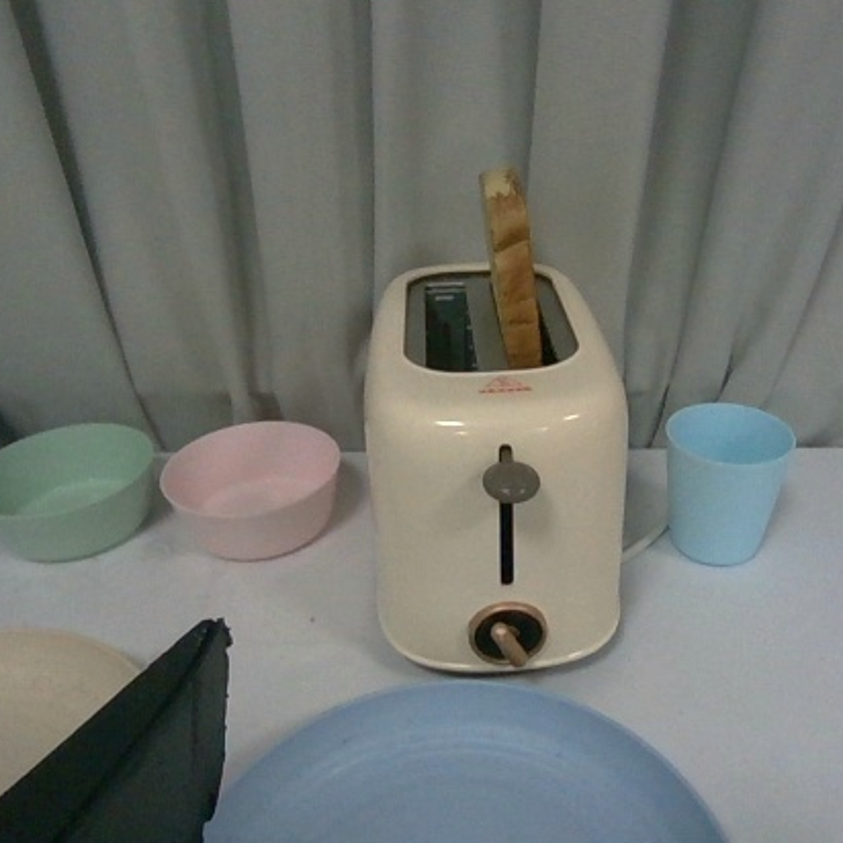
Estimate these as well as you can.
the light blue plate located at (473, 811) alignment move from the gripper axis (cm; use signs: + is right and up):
-0.3, -25.0
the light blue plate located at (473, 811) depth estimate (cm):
35.8
